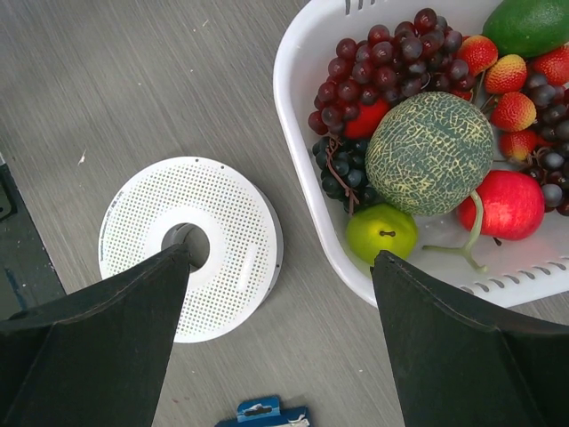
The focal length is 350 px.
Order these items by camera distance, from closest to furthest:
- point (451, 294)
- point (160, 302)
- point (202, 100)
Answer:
1. point (451, 294)
2. point (160, 302)
3. point (202, 100)

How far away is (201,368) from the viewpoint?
428mm

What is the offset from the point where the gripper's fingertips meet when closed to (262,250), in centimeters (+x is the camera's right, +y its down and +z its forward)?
(-2.1, 2.1, 21.4)

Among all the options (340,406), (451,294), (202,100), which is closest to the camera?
(451,294)

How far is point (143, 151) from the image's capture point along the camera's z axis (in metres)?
0.46

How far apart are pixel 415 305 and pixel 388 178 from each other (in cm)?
23.8

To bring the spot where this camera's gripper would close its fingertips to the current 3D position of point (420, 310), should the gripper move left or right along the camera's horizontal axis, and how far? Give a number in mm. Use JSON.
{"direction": "right", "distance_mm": 41}

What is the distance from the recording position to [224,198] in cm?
37.1

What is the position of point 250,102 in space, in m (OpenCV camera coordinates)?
(-0.045, -0.141, 0.445)

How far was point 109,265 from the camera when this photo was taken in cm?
37.9

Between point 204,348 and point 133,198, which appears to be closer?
point 133,198

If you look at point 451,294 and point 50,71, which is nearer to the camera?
point 451,294

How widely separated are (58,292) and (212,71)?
1.160 ft

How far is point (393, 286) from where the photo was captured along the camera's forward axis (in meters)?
0.12

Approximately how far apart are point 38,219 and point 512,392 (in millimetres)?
549

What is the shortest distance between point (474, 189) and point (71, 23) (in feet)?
1.83

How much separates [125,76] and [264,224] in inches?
11.53

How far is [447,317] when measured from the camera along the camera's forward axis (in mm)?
81

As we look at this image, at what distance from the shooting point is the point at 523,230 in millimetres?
334

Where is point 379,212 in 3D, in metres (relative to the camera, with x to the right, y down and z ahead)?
(0.094, -0.001, 0.351)

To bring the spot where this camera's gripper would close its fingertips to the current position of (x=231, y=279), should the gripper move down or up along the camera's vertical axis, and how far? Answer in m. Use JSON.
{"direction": "down", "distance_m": 0.052}

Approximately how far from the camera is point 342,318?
416 mm

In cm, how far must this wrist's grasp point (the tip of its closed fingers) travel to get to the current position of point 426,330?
7.0

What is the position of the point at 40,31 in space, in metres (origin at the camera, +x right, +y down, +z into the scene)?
(-0.343, -0.254, 0.482)

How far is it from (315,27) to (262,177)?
18.9 cm

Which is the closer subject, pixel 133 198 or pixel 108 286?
pixel 108 286

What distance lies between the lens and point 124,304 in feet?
0.30
